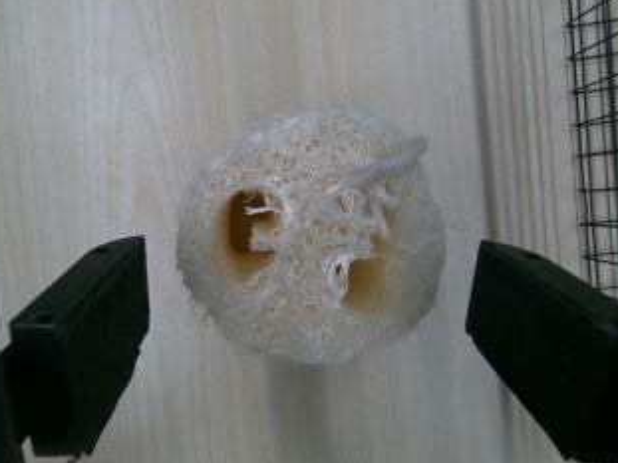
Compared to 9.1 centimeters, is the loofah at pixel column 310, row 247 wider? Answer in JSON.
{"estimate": false}

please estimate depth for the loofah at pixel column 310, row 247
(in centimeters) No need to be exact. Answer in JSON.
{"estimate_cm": 10}

